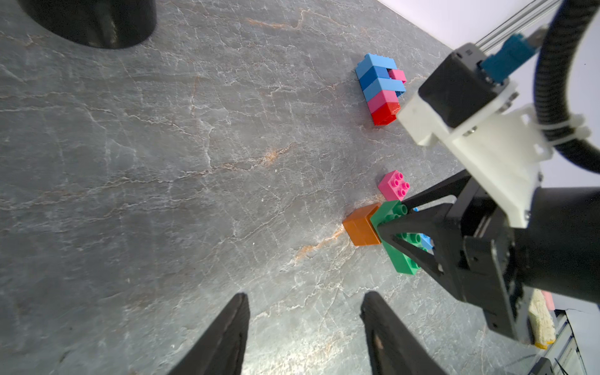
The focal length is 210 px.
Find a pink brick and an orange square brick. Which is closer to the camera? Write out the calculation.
Pink brick: pixel (392, 186), depth: about 28.8 cm
Orange square brick: pixel (357, 223), depth: about 23.1 cm
Comparison: 23.1 < 28.8
Closer: orange square brick
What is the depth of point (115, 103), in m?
0.17
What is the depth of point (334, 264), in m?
0.23
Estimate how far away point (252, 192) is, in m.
0.21
